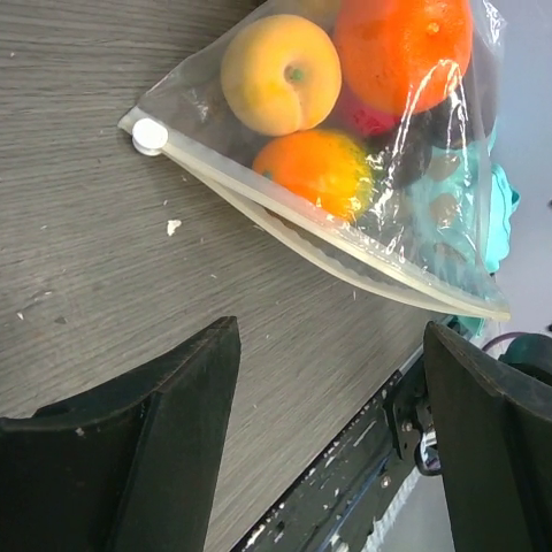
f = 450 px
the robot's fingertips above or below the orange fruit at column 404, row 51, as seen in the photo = below
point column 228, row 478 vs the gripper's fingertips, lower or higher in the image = lower
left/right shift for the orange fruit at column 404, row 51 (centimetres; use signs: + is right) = +3.6
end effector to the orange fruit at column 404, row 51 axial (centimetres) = 15.5
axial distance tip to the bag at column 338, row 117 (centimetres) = 14.2
